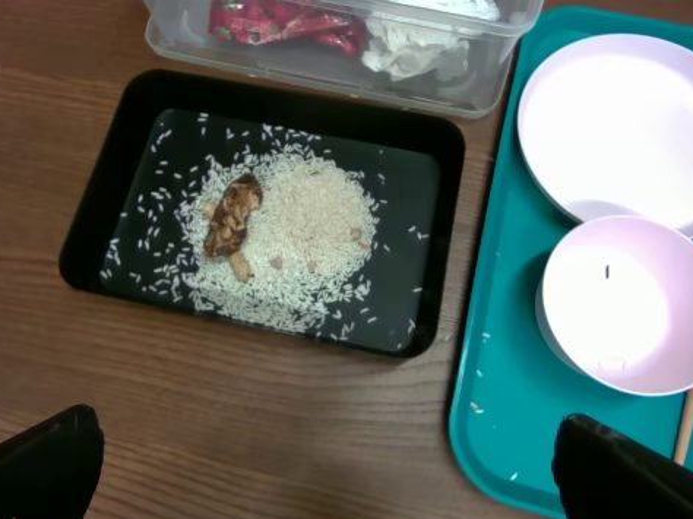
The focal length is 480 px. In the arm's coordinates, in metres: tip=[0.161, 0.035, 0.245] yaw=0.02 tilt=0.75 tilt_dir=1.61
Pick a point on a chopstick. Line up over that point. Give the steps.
Chopstick: pixel (682, 440)
Spot straight below the gripper: (333, 416)
Offset right in the picture ≈ 0.239 m
Offset up in the picture ≈ -0.014 m
Picture right, in the arm's axes = (cos(yaw), sin(yaw)) = (cos(0.02), sin(0.02)) = (1.000, 0.020)
Picture up, in the arm's axes = (-sin(yaw), cos(yaw)) = (-0.020, 1.000)
Move = offset right * picture right + offset up * picture up = 0.239 * (1.000, 0.020) + (-0.014) * (-0.020, 1.000) = (0.239, -0.009) m
New position = tip + move = (0.161, 0.035) + (0.239, -0.009) = (0.400, 0.026) m
Length of the move = sqrt(0.239^2 + (-0.009)^2) = 0.239 m
Lined up to begin with (within 0.02 m)? 0.239 >= 0.02, so no
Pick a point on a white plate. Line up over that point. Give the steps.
White plate: pixel (639, 129)
Spot straight below the gripper: (333, 416)
Offset right in the picture ≈ 0.249 m
Offset up in the picture ≈ 0.227 m
Picture right, in the arm's axes = (cos(yaw), sin(yaw)) = (cos(0.02), sin(0.02)) = (1.000, 0.020)
Picture up, in the arm's axes = (-sin(yaw), cos(yaw)) = (-0.020, 1.000)
Move = offset right * picture right + offset up * picture up = 0.249 * (1.000, 0.020) + 0.227 * (-0.020, 1.000) = (0.244, 0.232) m
New position = tip + move = (0.161, 0.035) + (0.244, 0.232) = (0.405, 0.267) m
Length of the move = sqrt(0.244^2 + 0.232^2) = 0.337 m
Lined up to begin with (within 0.02 m)? 0.337 >= 0.02, so no
